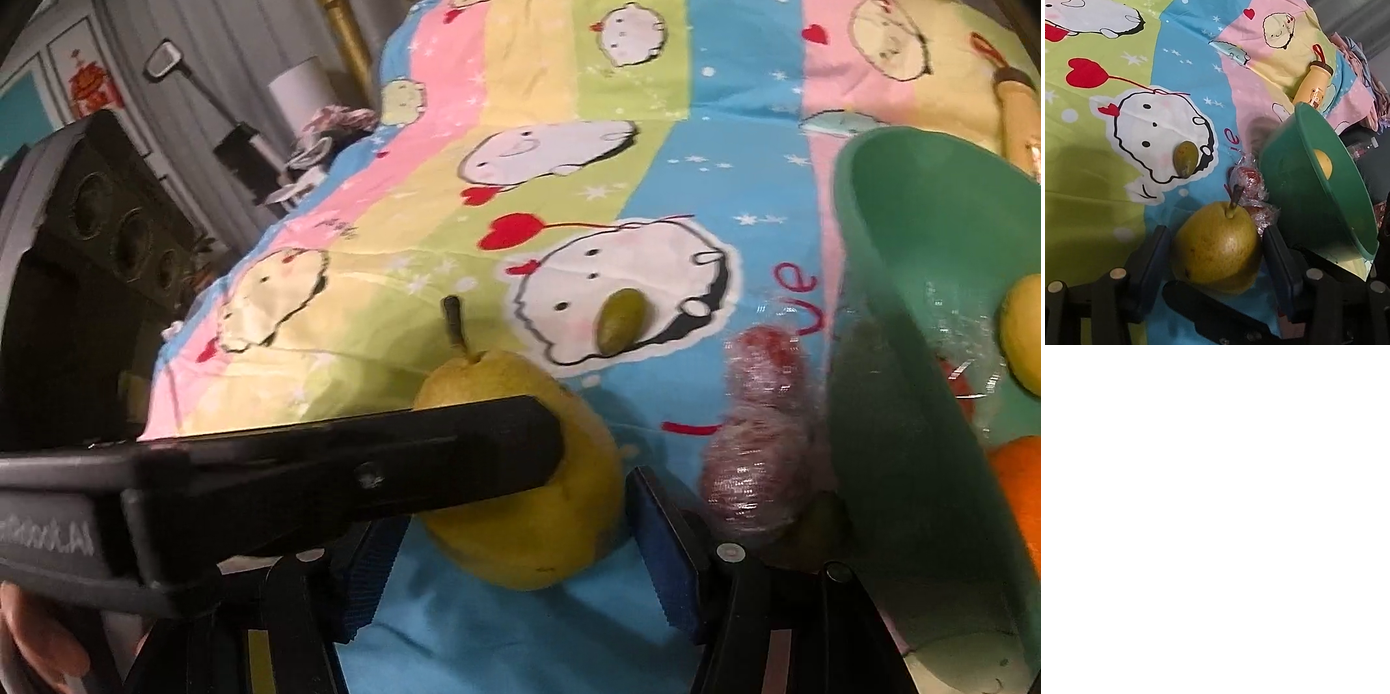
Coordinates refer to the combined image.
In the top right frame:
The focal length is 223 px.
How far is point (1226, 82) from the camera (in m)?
0.307
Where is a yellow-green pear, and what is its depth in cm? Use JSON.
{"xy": [1218, 251], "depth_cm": 9.6}
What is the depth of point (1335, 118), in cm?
67.9
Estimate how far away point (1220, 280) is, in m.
0.097
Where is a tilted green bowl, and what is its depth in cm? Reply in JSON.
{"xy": [1294, 199], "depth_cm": 18.5}
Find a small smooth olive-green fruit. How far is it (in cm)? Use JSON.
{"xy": [1185, 157], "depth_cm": 16.8}
